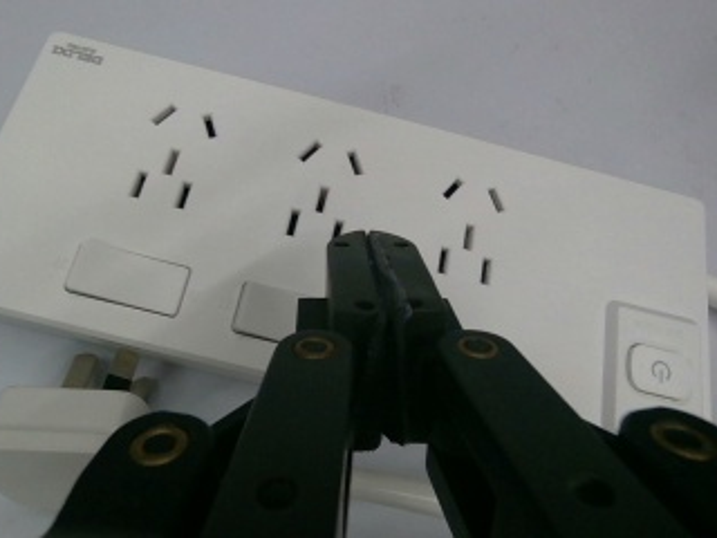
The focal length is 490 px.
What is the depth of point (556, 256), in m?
0.14
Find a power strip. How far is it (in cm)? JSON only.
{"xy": [178, 178], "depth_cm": 13.8}
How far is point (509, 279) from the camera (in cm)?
14.0
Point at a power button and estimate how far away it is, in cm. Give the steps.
Location: (659, 368)
Opposite edges: (658, 348), (658, 395)
Size in pixels = 395 - 348 = 47 px
True size ≈ 1.3 cm
Depth = focal length × true size / size in pixels = 490 × 1.3 / 47 = 13.6 cm
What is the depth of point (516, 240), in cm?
14.3
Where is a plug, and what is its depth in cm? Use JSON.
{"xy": [48, 427], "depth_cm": 10.5}
